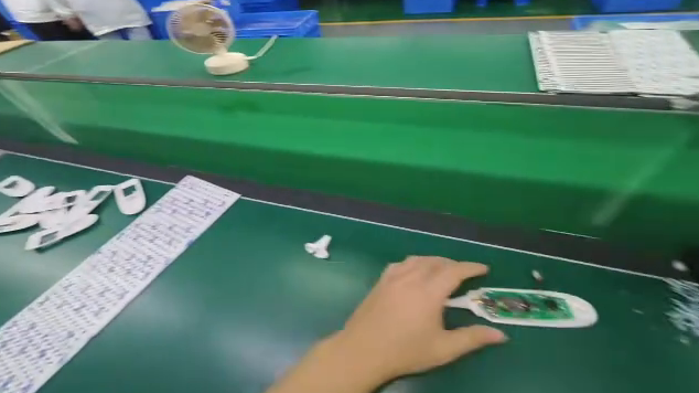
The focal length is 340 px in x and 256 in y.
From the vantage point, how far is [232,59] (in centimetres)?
79.9

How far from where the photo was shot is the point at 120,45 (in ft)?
4.650

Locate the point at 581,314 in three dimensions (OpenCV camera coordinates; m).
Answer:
(0.205, 0.131, 0.377)

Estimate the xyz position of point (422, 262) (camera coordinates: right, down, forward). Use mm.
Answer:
(69, 79, 376)

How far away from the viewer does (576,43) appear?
0.710 m

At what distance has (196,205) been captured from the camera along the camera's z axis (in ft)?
1.695

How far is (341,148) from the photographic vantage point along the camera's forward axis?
634 millimetres

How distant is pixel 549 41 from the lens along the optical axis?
726 millimetres

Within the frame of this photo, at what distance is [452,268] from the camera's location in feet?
1.201

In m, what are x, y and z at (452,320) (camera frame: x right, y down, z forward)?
(0.089, 0.138, 0.367)

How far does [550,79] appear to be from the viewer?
0.621 m

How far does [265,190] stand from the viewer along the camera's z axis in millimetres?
637
